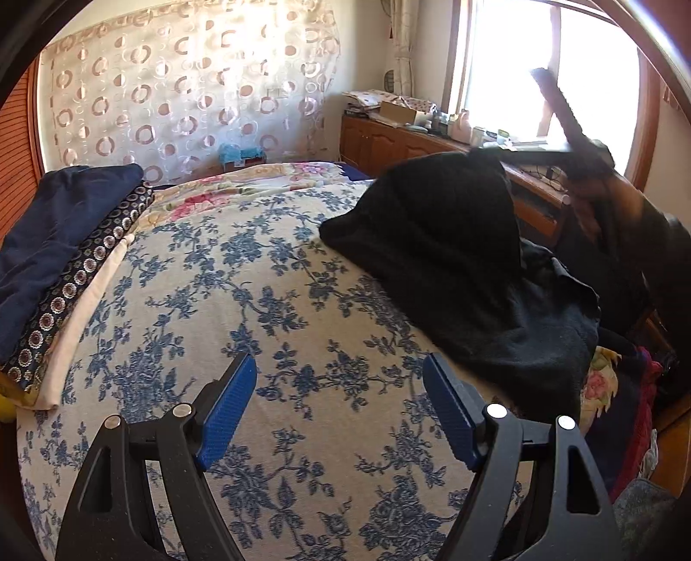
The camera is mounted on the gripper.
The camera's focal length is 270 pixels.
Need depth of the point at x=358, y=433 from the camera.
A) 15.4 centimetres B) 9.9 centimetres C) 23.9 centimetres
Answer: A
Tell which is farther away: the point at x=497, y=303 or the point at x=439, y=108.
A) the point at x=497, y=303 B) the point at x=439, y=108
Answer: B
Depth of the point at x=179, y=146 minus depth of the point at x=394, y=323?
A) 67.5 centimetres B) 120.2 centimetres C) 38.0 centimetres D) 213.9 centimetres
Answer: B
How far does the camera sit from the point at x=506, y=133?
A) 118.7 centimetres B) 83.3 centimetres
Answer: A
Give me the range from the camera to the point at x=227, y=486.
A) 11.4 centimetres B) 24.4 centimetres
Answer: A
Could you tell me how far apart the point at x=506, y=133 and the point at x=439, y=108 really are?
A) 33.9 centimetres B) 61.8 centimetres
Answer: B
